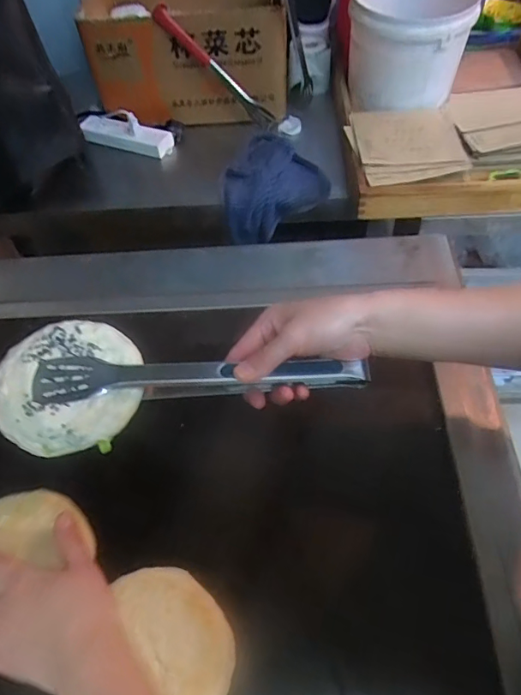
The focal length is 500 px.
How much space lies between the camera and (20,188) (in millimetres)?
953

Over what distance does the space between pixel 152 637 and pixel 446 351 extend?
0.322 m

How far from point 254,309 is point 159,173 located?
0.631m

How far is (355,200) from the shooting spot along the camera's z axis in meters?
0.877

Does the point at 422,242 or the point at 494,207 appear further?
the point at 494,207

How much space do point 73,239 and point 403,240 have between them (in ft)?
2.306

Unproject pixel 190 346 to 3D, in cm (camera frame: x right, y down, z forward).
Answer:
(-7.8, 0.0, 55.9)

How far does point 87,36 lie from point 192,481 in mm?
957

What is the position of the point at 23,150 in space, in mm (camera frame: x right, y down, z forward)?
(-416, -345, 902)

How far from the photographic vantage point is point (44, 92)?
35.16 inches

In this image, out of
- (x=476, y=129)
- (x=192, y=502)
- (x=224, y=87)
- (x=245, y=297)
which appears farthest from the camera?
(x=224, y=87)

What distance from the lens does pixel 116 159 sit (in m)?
1.098

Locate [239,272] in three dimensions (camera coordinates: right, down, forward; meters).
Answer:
(-0.026, -0.093, 0.631)

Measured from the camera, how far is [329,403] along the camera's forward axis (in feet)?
1.621

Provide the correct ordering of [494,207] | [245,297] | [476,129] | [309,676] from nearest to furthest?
1. [309,676]
2. [245,297]
3. [494,207]
4. [476,129]

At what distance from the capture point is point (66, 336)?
444 mm

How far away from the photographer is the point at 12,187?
3.122 ft

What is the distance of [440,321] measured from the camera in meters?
0.394

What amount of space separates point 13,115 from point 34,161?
0.269 ft

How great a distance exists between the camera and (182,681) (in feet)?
1.158

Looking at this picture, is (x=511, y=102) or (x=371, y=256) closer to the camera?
(x=371, y=256)

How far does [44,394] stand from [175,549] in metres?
0.173

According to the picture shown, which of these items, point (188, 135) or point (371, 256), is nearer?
point (371, 256)
